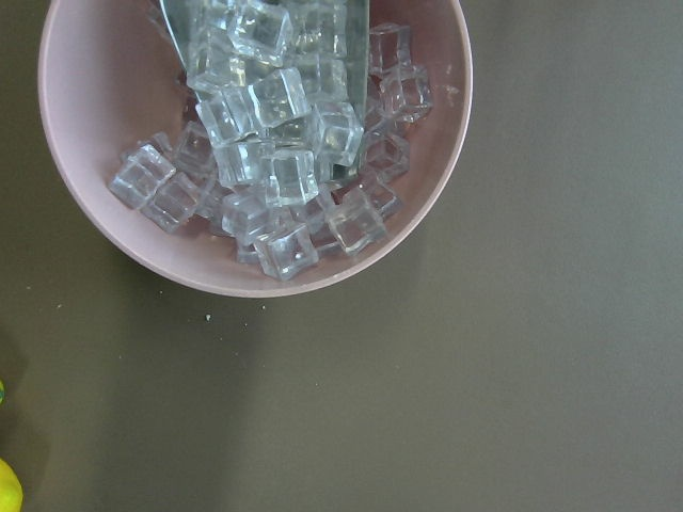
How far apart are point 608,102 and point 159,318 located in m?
0.33

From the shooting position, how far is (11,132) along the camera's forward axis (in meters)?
0.32

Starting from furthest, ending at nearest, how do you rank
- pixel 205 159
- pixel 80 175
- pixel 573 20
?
pixel 573 20 > pixel 205 159 > pixel 80 175

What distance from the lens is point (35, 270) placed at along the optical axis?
32.7cm

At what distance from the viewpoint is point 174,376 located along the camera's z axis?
12.97 inches

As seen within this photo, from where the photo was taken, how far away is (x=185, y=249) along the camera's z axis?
268 mm

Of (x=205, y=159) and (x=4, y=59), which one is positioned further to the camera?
(x=4, y=59)

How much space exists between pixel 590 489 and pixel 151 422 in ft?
0.98

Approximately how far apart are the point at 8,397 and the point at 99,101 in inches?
8.39

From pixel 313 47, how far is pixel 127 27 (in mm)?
108

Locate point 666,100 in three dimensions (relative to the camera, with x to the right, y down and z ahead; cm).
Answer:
(21.3, -10.1, 32.4)

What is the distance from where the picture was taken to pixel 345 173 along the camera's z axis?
255 mm

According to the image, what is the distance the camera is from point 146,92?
11.39 inches

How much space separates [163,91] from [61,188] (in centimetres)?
9.8

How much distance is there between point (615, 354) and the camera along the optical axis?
1.081 ft

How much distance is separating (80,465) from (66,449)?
0.01 m

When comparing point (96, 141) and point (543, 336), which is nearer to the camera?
point (96, 141)

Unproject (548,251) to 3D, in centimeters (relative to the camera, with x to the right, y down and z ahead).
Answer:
(13.6, -0.2, 32.7)

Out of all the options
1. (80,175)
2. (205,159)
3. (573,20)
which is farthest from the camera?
(573,20)

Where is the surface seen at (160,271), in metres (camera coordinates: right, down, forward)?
(-0.086, 0.008, 0.233)

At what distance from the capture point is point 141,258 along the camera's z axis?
23.2 centimetres

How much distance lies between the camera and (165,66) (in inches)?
11.69
